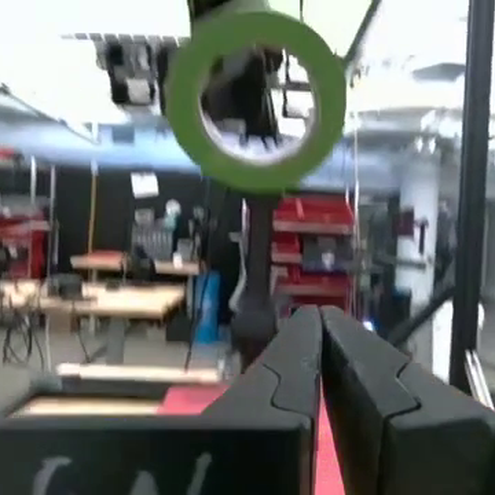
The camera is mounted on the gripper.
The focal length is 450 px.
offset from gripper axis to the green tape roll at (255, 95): 1.3 inches to the left, 2.0 inches up.
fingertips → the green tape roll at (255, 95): 11.5 inches.
